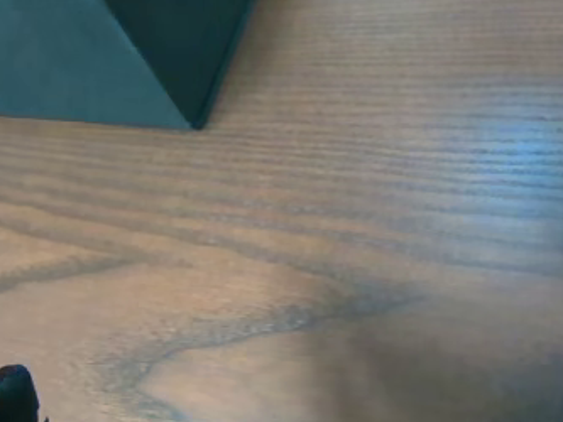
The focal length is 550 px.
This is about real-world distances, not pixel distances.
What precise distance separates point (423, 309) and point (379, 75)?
10.7cm

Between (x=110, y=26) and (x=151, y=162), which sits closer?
(x=110, y=26)

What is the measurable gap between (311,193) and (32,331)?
0.125 meters

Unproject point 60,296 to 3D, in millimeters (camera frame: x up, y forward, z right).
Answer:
(-35, 228, -91)

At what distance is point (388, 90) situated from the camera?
9.14 inches

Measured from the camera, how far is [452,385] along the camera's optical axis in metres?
0.172

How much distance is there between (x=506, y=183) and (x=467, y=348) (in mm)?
63

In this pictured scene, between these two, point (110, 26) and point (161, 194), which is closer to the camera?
point (110, 26)

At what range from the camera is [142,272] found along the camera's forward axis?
22.2cm

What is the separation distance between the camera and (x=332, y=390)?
0.181 m

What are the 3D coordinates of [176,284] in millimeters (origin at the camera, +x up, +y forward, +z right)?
(-29, 216, -41)

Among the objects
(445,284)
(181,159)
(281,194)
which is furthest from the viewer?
(181,159)

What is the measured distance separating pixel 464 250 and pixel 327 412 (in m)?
0.073

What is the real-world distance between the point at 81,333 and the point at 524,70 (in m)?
0.206

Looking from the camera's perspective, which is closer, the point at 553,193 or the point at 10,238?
the point at 553,193

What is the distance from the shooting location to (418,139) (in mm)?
217

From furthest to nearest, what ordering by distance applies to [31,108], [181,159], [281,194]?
1. [31,108]
2. [181,159]
3. [281,194]

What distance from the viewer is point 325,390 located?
0.596ft

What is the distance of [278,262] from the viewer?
0.208 metres

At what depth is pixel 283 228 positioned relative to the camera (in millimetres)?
214

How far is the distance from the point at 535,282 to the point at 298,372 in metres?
0.085

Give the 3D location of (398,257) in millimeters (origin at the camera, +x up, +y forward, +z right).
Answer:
(-17, 197, 42)

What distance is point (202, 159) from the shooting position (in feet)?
0.792
